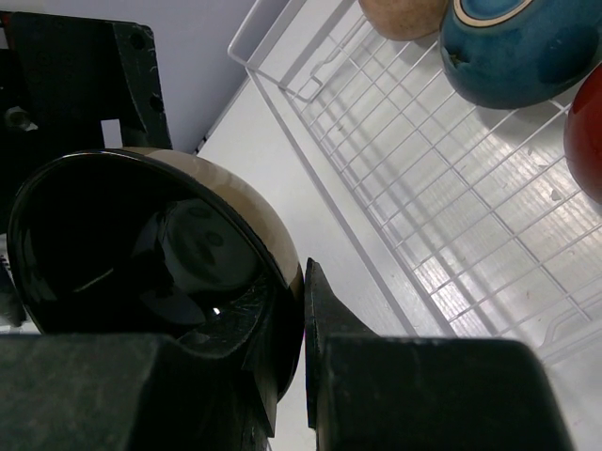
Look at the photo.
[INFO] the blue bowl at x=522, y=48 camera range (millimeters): 241
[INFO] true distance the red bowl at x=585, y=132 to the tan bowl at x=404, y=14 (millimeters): 191
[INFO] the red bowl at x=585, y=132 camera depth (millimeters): 217
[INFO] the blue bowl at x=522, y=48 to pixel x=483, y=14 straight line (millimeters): 34
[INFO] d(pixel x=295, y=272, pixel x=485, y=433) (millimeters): 101
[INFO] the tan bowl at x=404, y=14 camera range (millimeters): 329
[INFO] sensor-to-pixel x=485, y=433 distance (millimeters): 29
